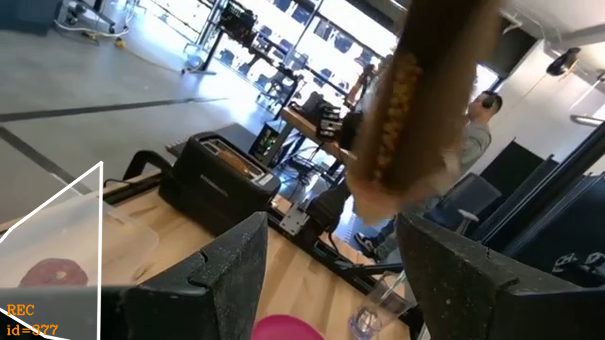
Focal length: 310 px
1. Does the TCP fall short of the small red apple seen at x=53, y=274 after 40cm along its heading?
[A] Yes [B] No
[B]
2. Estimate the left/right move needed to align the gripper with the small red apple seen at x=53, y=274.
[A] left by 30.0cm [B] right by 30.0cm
[A]
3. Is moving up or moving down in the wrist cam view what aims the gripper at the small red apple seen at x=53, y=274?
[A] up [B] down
[B]
